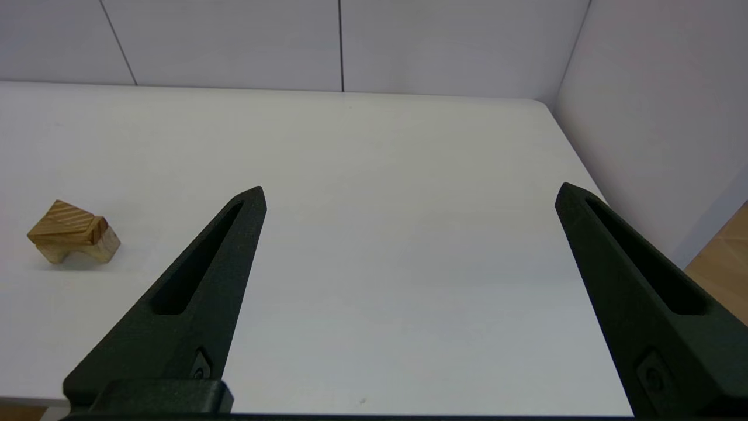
The light arched block near (102,249) width? A rough figure will do.
About 7 cm.

How far does the light arched block near (102,249) lie from the point of view of this shot? A rough figure will do.
About 38 cm.

